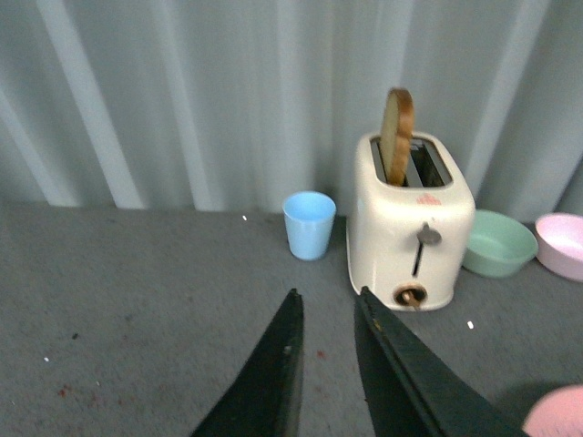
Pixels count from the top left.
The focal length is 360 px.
Depth reading at the surface at column 69, row 13 in inches? Roughly is fine.
19 inches
Compared to the surface at column 189, row 331, how much farther from the lens is the surface at column 107, row 202 in inches? Roughly is fine.
10 inches
What's the range from the camera to the surface at column 42, row 374 in inches? Roughly is fine.
16 inches
